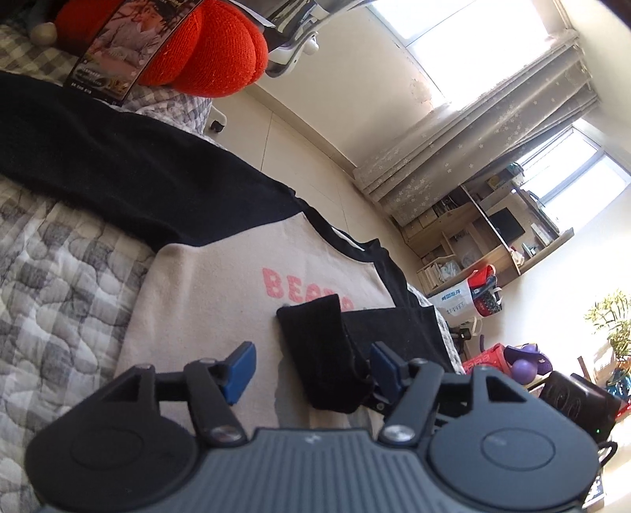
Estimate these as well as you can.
- 3D dist point (142, 161) to point (310, 387): 8 inches
- 3D dist point (162, 364) to the cuff at pixel (316, 347): 4 inches
- 3D dist point (480, 55) to point (267, 342): 102 inches
- 3D dist point (358, 221) to point (253, 70): 61 inches
- lens-to-cuff at pixel (316, 347) distance: 8 inches
- point (142, 161) range from camera: 7 inches
- viewer distance to point (162, 364): 5 inches
- point (267, 342) range from camera: 8 inches
